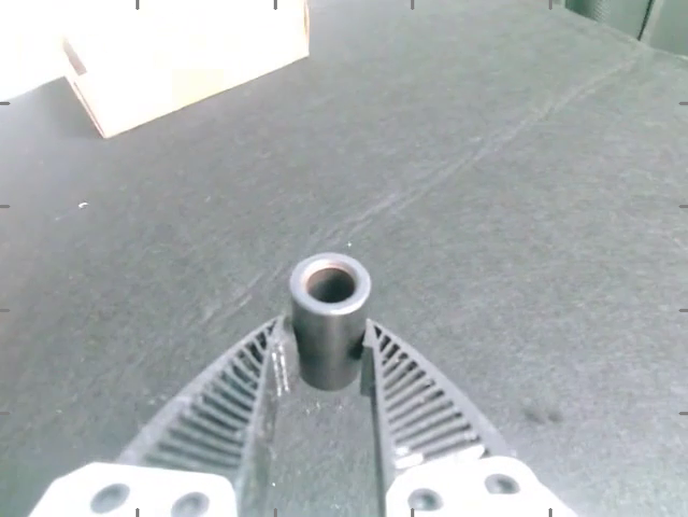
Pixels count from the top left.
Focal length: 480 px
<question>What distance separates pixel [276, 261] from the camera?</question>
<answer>30.0 cm.</answer>
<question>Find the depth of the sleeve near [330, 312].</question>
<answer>10.9 cm.</answer>
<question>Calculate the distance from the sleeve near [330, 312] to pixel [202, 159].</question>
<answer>28.7 cm.</answer>
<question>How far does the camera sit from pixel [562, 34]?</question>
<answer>44.0 cm.</answer>
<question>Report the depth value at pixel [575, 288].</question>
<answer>27.9 cm.</answer>
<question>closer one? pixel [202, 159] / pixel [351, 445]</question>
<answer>Pixel [351, 445].</answer>
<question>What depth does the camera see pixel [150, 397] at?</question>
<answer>25.0 cm.</answer>
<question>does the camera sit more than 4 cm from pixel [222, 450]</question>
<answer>Yes.</answer>
